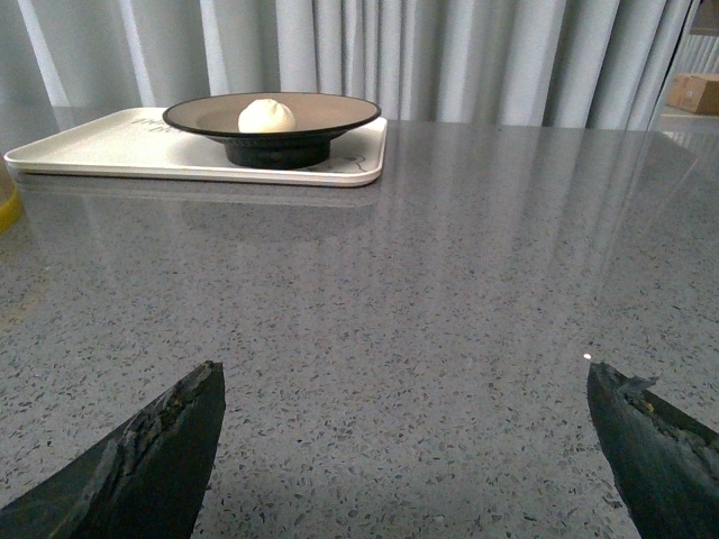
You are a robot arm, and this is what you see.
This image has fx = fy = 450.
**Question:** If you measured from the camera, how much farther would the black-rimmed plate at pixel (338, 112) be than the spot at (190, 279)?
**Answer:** 24.5cm

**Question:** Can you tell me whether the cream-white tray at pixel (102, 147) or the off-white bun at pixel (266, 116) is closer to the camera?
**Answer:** the off-white bun

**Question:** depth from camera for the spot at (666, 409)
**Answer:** 8.2cm

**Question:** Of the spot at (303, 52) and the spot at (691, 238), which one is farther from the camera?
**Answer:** the spot at (303, 52)

